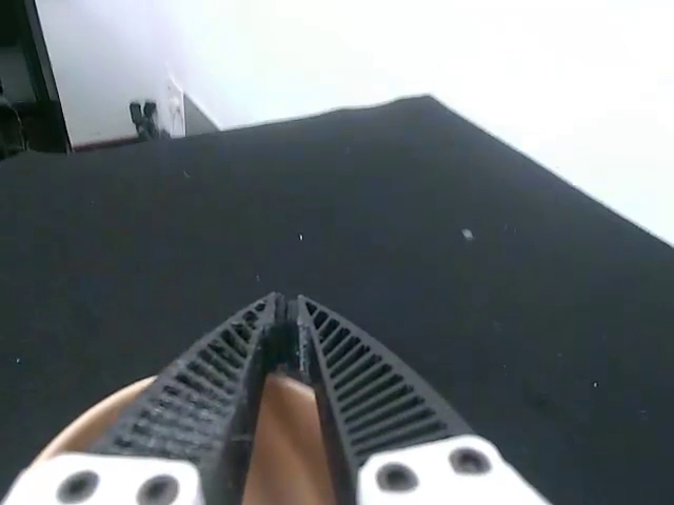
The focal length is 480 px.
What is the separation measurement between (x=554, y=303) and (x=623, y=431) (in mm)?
77

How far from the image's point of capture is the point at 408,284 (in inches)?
10.92

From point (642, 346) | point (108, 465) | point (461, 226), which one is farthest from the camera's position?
point (461, 226)

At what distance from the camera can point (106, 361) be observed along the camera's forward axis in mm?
226

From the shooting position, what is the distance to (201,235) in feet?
0.96

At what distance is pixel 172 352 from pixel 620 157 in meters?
0.39

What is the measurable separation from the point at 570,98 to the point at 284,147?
10.26 inches

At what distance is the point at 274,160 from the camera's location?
0.36 meters

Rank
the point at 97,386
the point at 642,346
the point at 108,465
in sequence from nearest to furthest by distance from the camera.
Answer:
the point at 108,465
the point at 97,386
the point at 642,346

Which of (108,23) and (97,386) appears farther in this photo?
(108,23)

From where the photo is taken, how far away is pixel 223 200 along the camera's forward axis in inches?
12.59

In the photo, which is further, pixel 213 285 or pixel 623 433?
pixel 213 285

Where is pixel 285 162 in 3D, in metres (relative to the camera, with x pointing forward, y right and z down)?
(0.360, -0.034, -0.063)

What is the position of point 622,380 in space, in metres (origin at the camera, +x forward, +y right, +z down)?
(0.241, 0.147, 0.068)

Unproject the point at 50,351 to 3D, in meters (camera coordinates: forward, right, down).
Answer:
(0.227, -0.133, 0.050)

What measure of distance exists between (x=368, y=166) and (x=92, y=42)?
1.13 meters

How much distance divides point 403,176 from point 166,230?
17.3 centimetres

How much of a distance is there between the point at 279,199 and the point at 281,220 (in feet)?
0.07

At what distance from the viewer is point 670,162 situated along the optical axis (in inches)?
14.99

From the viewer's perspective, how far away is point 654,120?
0.38 meters

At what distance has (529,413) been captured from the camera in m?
0.22

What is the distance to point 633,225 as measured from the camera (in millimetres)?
337
